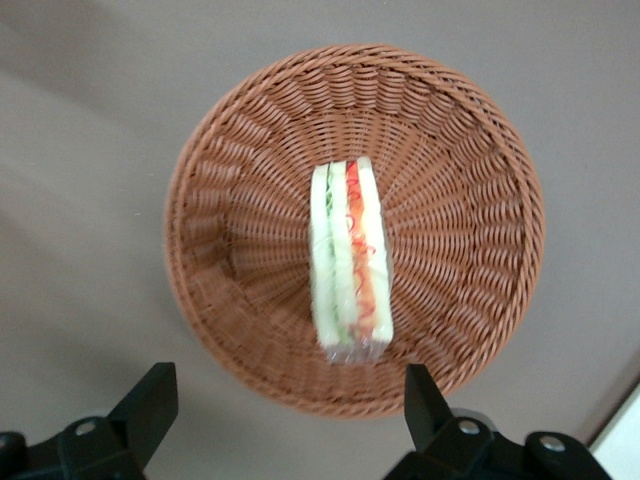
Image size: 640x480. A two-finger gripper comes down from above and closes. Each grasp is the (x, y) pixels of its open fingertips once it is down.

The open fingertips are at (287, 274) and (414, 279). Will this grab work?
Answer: Yes

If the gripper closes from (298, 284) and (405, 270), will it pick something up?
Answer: Yes

